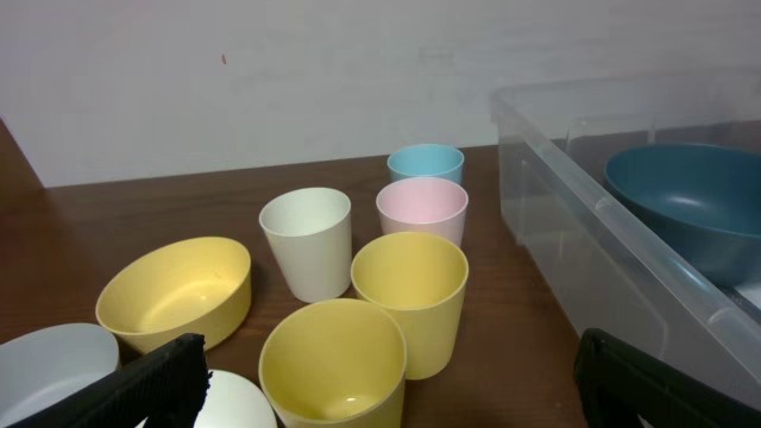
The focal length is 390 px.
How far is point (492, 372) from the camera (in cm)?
27.3
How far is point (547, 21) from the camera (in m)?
0.520
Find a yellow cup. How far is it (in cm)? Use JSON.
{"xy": [410, 265], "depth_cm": 29.3}
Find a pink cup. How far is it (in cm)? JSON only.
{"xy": [421, 202], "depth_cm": 35.6}
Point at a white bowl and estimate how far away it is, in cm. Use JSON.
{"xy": [62, 357], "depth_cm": 28.9}
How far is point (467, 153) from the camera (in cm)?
59.1
